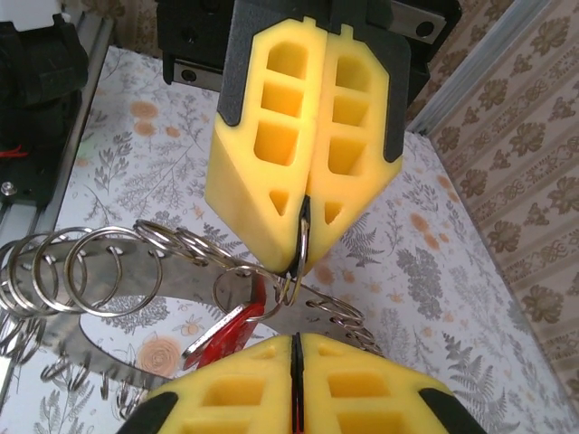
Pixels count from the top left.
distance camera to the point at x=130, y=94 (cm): 53.1
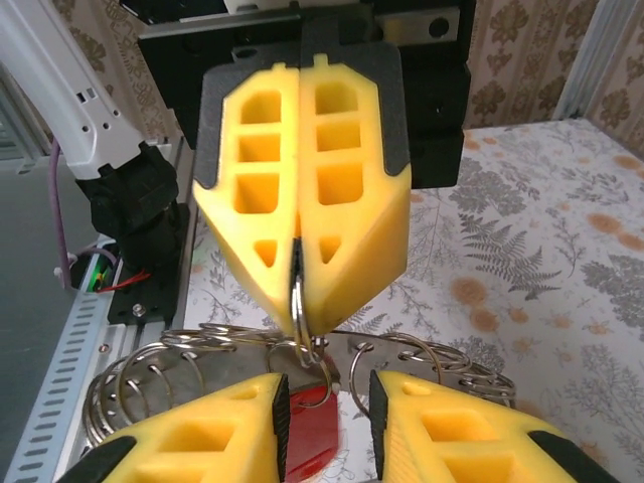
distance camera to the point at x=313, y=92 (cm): 9.8
